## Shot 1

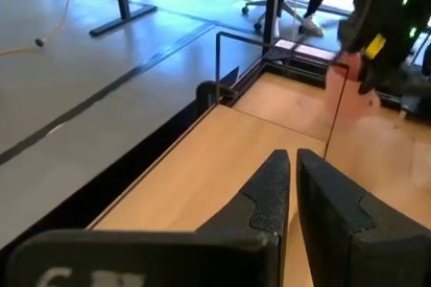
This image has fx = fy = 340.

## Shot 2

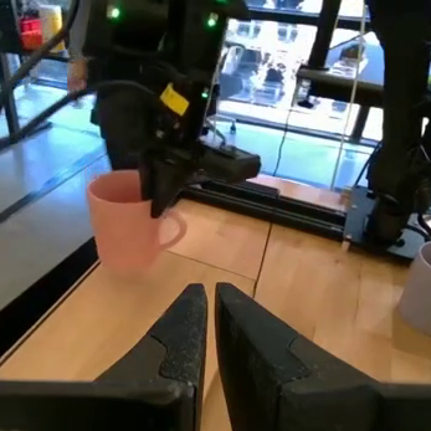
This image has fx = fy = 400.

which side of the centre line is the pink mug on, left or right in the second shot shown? Left.
